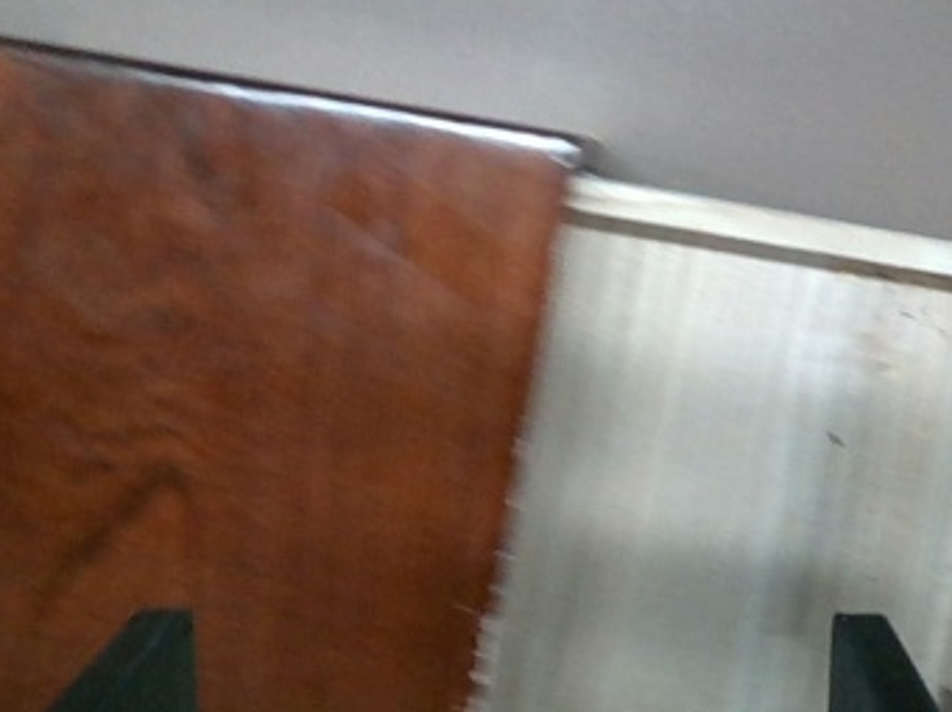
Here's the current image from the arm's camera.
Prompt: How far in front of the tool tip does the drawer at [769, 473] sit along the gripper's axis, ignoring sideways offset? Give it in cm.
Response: Roughly 23.5 cm.

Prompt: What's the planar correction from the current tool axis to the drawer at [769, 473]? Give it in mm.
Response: You'd move 79 mm to the right and 49 mm down.

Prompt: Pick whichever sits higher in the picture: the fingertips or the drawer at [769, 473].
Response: The drawer at [769, 473] is higher in the picture.

